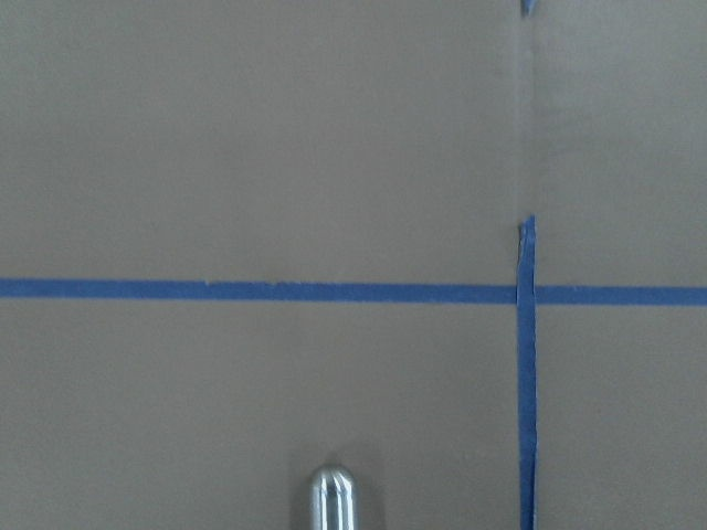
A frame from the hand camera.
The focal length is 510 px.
the spot at 425,327 further than 10 centimetres from cam yes
what depth is the spot at 352,330 at
Roughly is fine. 25 centimetres
Depth reading at the spot at 148,485? Roughly is fine. 25 centimetres
Give me the range from the camera to the spot at 630,187. Roughly is fine. 26 centimetres
Depth to the spot at 546,420, please. Roughly is fine. 25 centimetres
